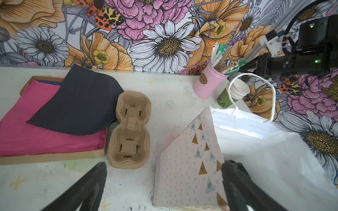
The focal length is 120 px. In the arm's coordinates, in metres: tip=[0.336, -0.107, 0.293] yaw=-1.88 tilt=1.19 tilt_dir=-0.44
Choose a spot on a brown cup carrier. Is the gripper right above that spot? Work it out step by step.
Brown cup carrier: pixel (130, 131)
Going straight down, the gripper lands at: (128, 197)
Offset right in the picture ≈ -0.025 m
Offset up in the picture ≈ 0.138 m
Picture right, in the arm's axes = (cos(yaw), sin(yaw)) = (cos(-1.88), sin(-1.88)) = (-0.304, -0.953)
Picture up, in the arm's axes = (-sin(yaw), cos(yaw)) = (0.953, -0.304)
Move = offset right · picture right + offset up · picture up = -0.025 · (-0.304, -0.953) + 0.138 · (0.953, -0.304) = (0.139, -0.018) m
New position = tip + move = (0.336, -0.107) + (0.139, -0.018) = (0.475, -0.125) m
Distance to move = √(0.139² + (-0.018)²) = 0.140 m
Lined up (within 0.02 m)? 0.140 ≥ 0.02, so no
